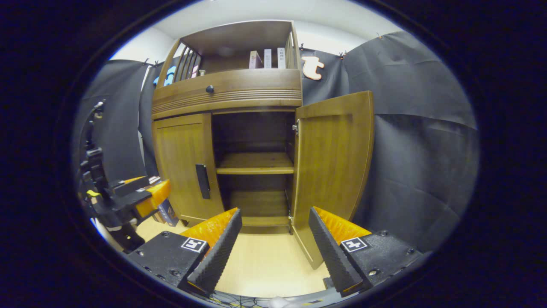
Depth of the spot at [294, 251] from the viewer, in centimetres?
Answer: The depth of the spot at [294, 251] is 46.6 centimetres.
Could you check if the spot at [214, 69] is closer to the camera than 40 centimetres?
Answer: No.
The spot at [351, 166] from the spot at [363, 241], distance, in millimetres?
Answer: Measured point to point, the spot at [351, 166] and the spot at [363, 241] are 158 millimetres apart.
